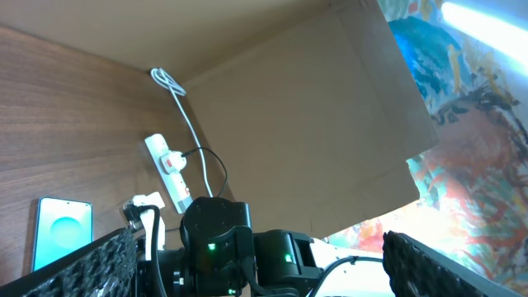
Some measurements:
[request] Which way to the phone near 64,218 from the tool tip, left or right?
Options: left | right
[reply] left
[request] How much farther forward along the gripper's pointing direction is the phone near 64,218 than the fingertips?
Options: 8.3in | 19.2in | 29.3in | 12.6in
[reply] 8.3in
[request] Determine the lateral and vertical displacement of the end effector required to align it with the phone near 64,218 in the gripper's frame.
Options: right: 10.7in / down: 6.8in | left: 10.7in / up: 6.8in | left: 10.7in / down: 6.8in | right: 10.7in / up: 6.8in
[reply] left: 10.7in / down: 6.8in
